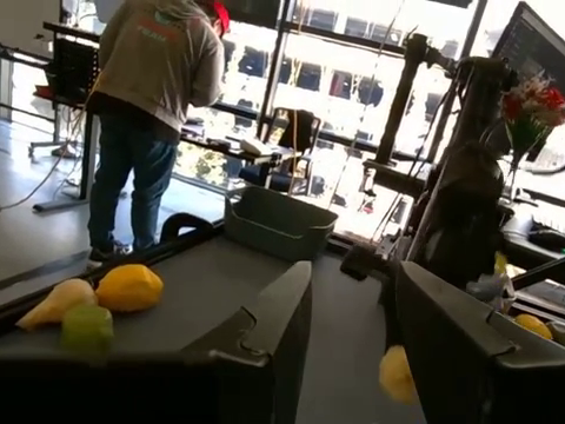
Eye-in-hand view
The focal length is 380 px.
Check whether the surface at [304, 130] lies at a greater depth than the surface at [434, 67].
yes
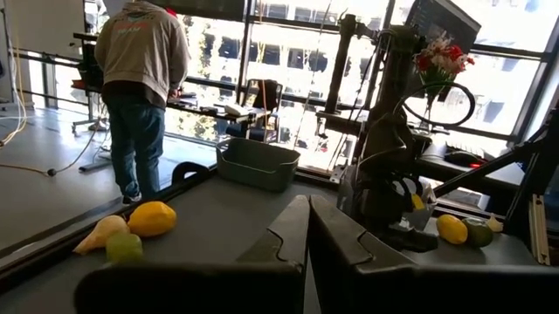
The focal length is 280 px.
Check whether the surface at [321, 173] lies at a greater depth than the surface at [217, 226].
yes
